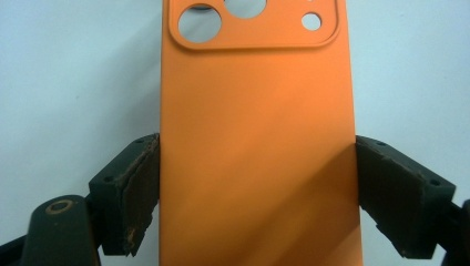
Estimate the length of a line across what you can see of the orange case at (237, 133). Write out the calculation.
Physical size ≈ 6.7 cm
Endpoints: (161, 133), (354, 133)
Apparent size = 354 − 161 = 193 px
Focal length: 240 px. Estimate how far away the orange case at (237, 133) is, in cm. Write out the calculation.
Depth = focal length × physical size ÷ apparent size = 240 × 6.7 ÷ 193 = 8.3 cm
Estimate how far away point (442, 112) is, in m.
0.173
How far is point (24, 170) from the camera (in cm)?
13.8
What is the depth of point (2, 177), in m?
0.136
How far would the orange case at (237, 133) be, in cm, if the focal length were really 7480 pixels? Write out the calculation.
Depth = focal length × physical size ÷ apparent size = 7480 × 6.7 ÷ 193 = 259.7 cm
